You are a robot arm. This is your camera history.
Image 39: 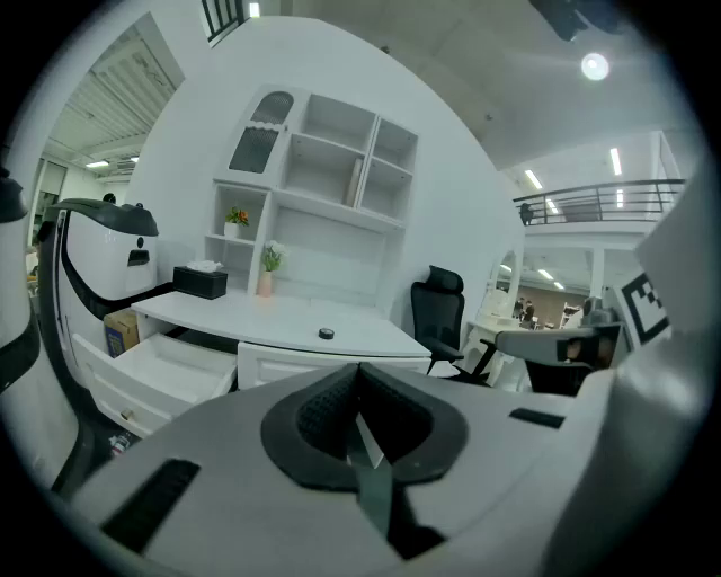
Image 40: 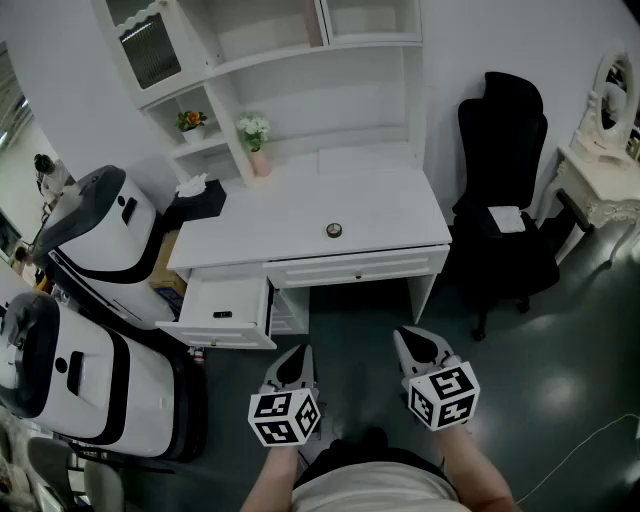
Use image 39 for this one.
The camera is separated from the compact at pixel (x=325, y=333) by 501 mm.
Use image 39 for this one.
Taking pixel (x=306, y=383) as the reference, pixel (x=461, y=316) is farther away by 1136 mm.
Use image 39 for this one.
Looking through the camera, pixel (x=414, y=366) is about 517 mm away.
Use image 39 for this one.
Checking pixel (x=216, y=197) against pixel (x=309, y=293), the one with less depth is pixel (x=216, y=197).
